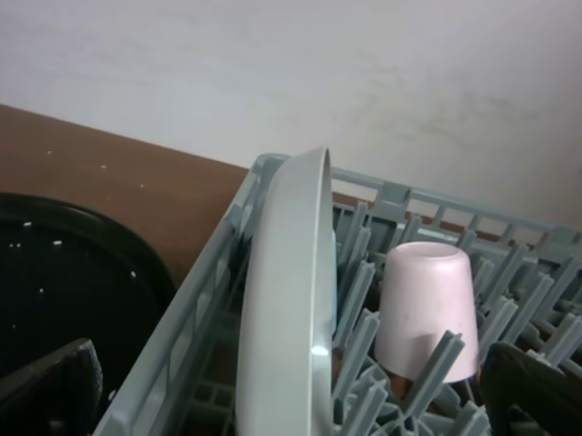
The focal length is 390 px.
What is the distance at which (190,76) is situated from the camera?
59.2cm

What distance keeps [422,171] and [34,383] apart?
0.60m

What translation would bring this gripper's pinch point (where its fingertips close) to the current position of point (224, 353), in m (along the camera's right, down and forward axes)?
(-0.049, 0.068, 0.203)

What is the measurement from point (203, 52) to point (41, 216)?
12.75 inches

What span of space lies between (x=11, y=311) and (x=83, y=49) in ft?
1.50

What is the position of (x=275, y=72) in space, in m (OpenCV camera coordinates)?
(-0.022, -0.213, 0.572)

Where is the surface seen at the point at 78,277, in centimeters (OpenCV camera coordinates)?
(-18.7, 5.3, 34.1)

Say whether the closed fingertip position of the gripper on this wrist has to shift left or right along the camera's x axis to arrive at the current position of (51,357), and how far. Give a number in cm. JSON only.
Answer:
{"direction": "left", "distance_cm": 4.7}

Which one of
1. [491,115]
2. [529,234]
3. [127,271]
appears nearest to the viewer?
[127,271]

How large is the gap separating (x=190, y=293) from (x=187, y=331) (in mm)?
21

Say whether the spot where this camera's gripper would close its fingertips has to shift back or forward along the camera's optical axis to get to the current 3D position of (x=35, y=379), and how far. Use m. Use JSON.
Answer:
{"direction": "back", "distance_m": 0.024}

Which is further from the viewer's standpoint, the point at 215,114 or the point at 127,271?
the point at 215,114

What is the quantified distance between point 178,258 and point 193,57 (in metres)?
0.33

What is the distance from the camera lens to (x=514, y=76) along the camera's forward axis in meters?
0.53

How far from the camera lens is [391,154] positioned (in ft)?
1.97

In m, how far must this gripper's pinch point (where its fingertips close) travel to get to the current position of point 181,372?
0.15

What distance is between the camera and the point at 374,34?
53.1 centimetres

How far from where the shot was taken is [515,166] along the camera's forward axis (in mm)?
579

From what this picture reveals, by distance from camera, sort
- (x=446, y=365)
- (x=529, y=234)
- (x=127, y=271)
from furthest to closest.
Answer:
(x=529, y=234) → (x=127, y=271) → (x=446, y=365)

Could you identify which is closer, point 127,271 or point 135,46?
point 127,271

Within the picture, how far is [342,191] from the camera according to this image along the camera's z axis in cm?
63.9

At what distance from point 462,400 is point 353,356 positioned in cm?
11.7

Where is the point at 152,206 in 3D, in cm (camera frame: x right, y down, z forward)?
(-17.0, -1.4, 48.1)

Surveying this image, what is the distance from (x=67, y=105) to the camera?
640 millimetres

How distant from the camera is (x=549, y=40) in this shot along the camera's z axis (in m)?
0.50

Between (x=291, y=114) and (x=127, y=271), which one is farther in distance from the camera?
(x=291, y=114)

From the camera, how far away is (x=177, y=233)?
0.44m
